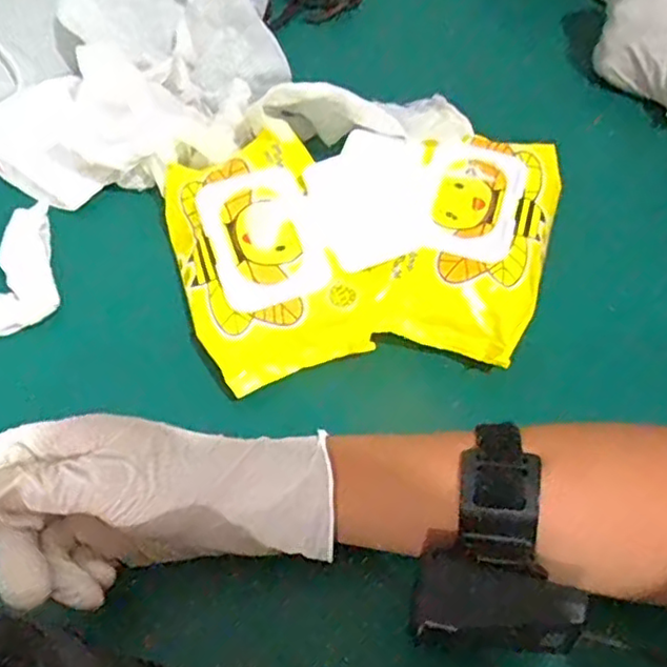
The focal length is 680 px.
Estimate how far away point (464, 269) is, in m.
0.419
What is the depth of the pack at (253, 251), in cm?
42.5
